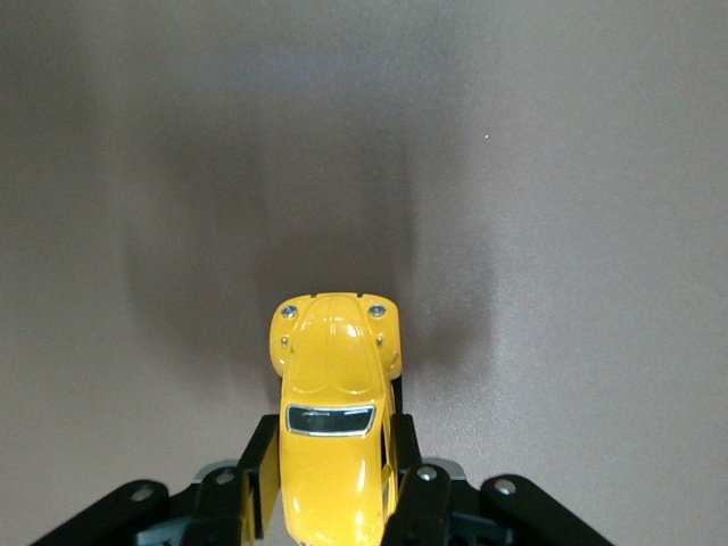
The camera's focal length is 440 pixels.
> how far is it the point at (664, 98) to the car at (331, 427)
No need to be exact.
Around 16 centimetres, point to point.
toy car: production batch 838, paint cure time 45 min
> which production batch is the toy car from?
Batch 838
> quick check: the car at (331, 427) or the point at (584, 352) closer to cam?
The car at (331, 427), I think.
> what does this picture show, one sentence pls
A robot gripper with black jaws is holding a small yellow toy car over a plain grey surface.
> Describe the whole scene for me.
A yellow toy car is held between two black gripper fingers at the bottom of the frame. Behind it is a plain grey surface with soft, dark shadows on it. Nothing else is lying around.
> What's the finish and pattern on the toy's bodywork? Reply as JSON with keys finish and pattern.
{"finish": "glossy", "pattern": "plain"}
